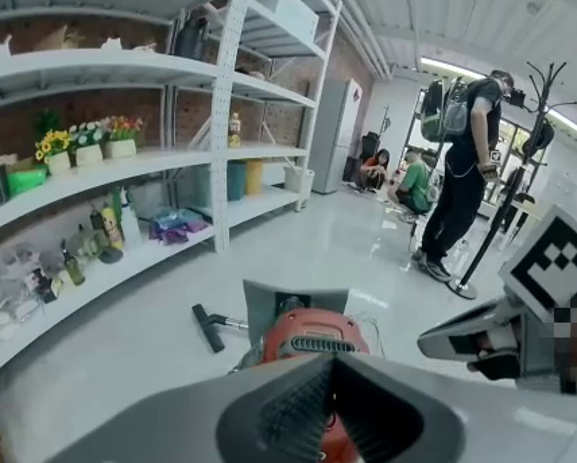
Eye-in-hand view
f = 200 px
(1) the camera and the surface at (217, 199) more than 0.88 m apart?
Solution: yes
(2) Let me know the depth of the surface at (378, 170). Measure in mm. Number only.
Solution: 2926
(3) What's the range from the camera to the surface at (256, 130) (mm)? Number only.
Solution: 2010
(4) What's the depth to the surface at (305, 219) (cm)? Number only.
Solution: 189.9
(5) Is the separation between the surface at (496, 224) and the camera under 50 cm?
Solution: no
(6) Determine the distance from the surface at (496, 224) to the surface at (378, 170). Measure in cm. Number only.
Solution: 224.0
